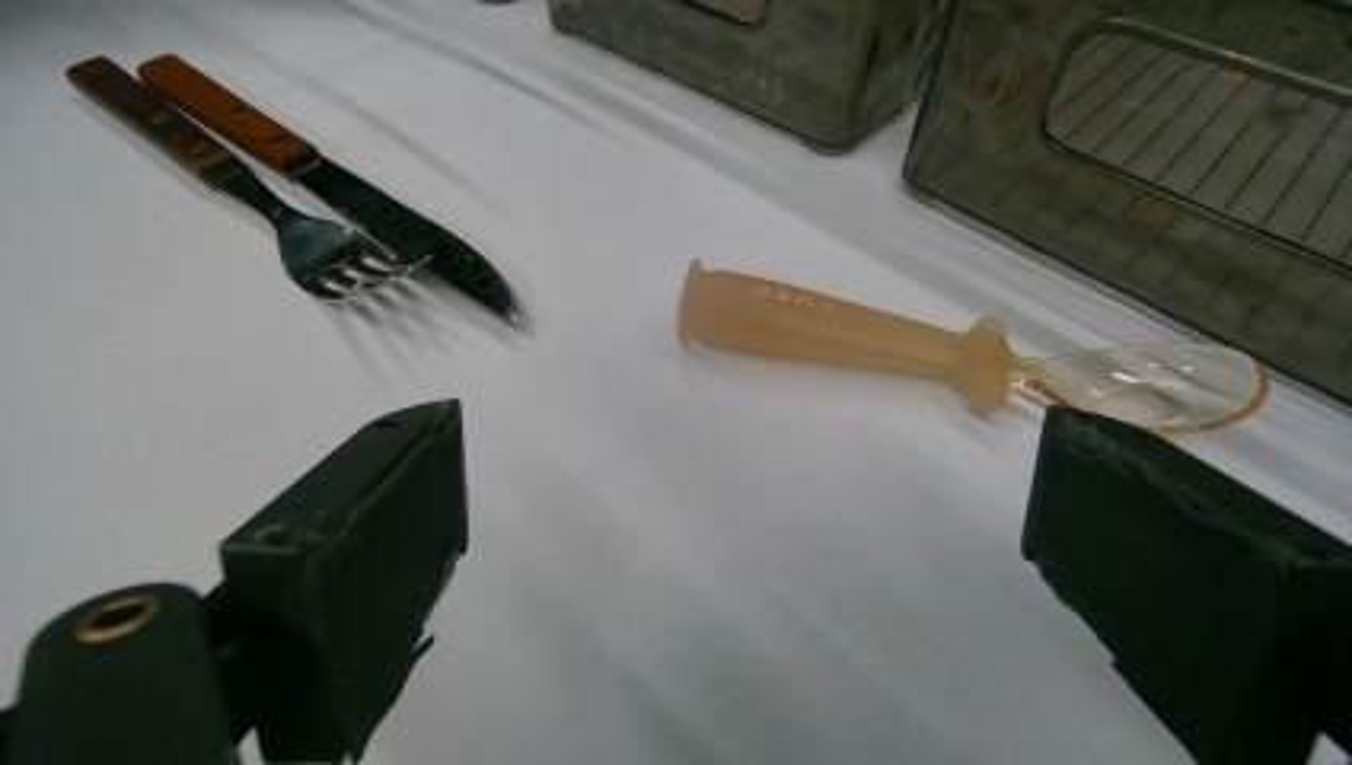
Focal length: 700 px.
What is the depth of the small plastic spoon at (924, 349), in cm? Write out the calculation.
Real size ≈ 13.7 cm
Edge pixels: (680, 310), (1262, 404)
Size in pixels = √((1262 - 680)² + (404 - 310)²) = 590 px
Depth = focal length × real size / size in pixels = 700 × 13.7 / 590 = 16.3 cm
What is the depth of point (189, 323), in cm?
18.4
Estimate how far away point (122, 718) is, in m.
0.046
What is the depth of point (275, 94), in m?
0.259
